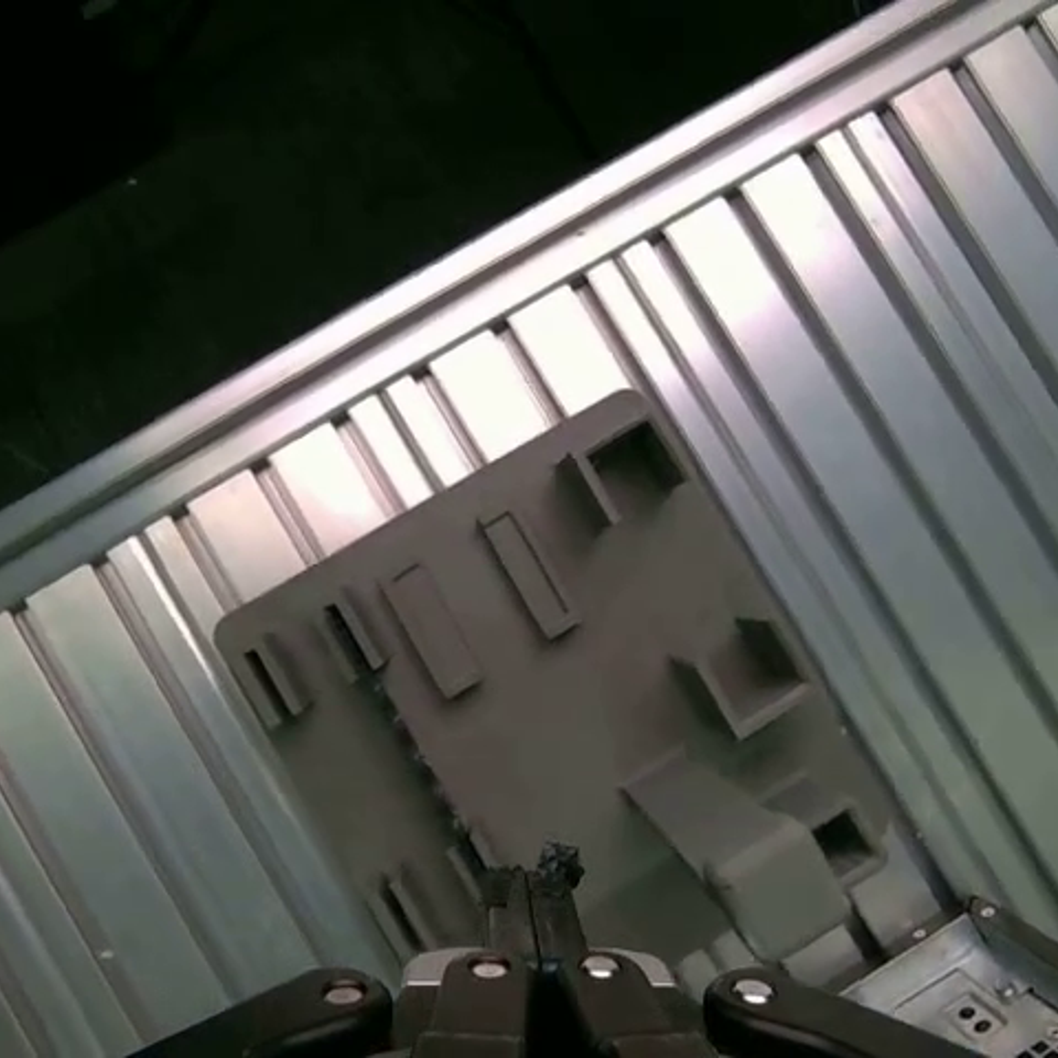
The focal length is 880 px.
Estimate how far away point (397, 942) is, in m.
0.335
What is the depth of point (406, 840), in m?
0.359
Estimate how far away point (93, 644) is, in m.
0.368
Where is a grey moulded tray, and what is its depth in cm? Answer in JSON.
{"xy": [556, 655], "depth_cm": 36.3}
